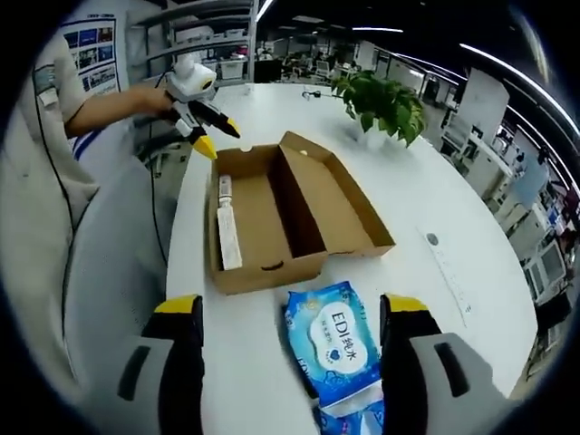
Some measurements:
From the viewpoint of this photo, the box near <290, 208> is 37.6 centimeters away.
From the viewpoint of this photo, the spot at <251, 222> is 37.8 centimeters away.
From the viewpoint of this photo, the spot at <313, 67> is 433.3 centimeters away.
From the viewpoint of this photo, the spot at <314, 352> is 19.9 centimeters away.
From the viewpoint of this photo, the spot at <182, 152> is 192.5 centimeters away.
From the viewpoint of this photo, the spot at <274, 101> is 95.1 centimeters away.
